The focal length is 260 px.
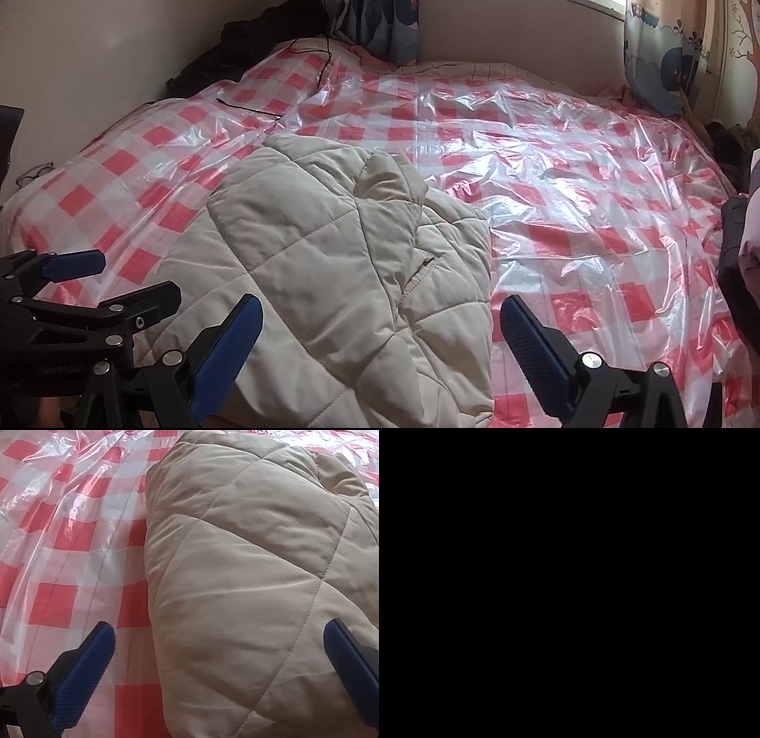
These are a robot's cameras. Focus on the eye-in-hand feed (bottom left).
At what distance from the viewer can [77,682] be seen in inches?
3.23

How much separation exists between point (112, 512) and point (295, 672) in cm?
33.6

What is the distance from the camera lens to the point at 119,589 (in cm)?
28.8

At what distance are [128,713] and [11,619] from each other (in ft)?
0.55

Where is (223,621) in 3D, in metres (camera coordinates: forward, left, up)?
(0.146, -0.019, -0.021)

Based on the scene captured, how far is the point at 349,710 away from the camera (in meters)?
0.12

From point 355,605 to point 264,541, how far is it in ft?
0.26

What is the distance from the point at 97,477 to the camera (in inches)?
16.37

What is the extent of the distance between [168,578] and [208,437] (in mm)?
180

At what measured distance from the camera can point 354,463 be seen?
41.7 cm

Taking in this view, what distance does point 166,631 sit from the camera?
167mm

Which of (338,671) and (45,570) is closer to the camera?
(338,671)

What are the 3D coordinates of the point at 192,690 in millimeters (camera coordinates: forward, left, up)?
(144, 0, -63)

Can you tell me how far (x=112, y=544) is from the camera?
0.33 metres

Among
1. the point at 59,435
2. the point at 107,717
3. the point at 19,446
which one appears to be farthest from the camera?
the point at 59,435

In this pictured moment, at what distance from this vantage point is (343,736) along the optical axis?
17.3 cm

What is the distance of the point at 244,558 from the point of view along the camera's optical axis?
163 millimetres

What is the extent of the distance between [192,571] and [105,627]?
0.08 meters

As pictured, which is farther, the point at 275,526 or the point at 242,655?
the point at 275,526

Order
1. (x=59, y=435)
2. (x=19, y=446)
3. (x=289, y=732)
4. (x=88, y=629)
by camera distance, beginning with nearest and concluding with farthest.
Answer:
(x=289, y=732)
(x=88, y=629)
(x=19, y=446)
(x=59, y=435)

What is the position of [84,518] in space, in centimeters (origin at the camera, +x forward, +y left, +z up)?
(35.7, 16.1, 9.3)

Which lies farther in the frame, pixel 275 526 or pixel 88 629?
pixel 88 629

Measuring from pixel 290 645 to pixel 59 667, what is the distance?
11.4cm
